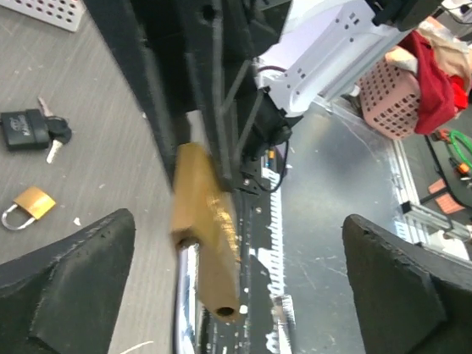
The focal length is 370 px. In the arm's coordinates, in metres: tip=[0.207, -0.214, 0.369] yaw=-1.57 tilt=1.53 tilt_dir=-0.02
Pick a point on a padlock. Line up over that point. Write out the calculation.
Padlock: pixel (34, 201)
Spot straight below the gripper: (230, 225)
Error right in the picture ≈ -0.102 m
Error up in the picture ≈ 0.168 m
Picture right, in the arm's axes = (cos(yaw), sin(yaw)) = (cos(-1.57), sin(-1.57)) = (0.001, -1.000)
Picture up, in the arm's axes = (-sin(yaw), cos(yaw)) = (1.000, 0.001)
Move = error right × picture right + error up × picture up = -0.102 × (0.001, -1.000) + 0.168 × (1.000, 0.001) = (0.168, 0.102) m
Target = tip + move = (0.207, -0.214) + (0.168, 0.102) = (0.375, -0.112) m
Distance to move = √(0.168² + 0.102²) = 0.197 m
Lined up before moving (within 0.02 m)? 0.197 ≥ 0.02, so no
